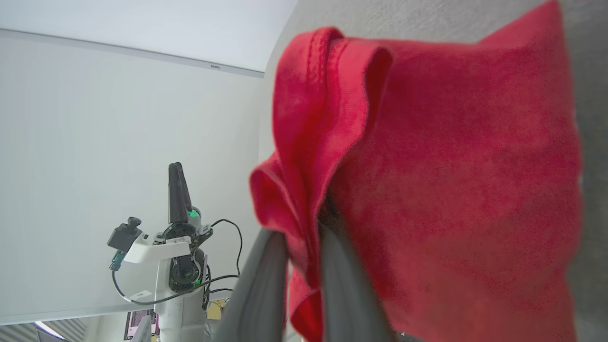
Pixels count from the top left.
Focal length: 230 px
Out of the spot at pixel (x=245, y=15) and the spot at pixel (x=187, y=39), which one is the farther away?
a. the spot at pixel (x=187, y=39)
b. the spot at pixel (x=245, y=15)
a. the spot at pixel (x=187, y=39)
If you measured straight from the spot at pixel (x=356, y=21) to the spot at pixel (x=192, y=35) with a ruler, what would you get?
a. 1263 millimeters
b. 359 millimeters
c. 546 millimeters
d. 830 millimeters
d. 830 millimeters
Is the spot at pixel (x=356, y=21) nearer the camera than the spot at pixel (x=456, y=19) is?
a. No
b. Yes
a. No
So how far away from us is the spot at pixel (x=182, y=206) in this picture?
a. 1193 millimeters
b. 626 millimeters
c. 172 millimeters
d. 328 millimeters
d. 328 millimeters
Please report the distance between the lens and the spot at pixel (x=192, y=35).
a. 861 millimeters
b. 1275 millimeters
a. 861 millimeters
I want to know how far the spot at pixel (x=212, y=33) is from the camera.
a. 500 millimeters
b. 848 millimeters
c. 295 millimeters
b. 848 millimeters
The spot at pixel (x=456, y=19) is how far from the spot at pixel (x=187, y=39)?
a. 985 millimeters
b. 631 millimeters
a. 985 millimeters
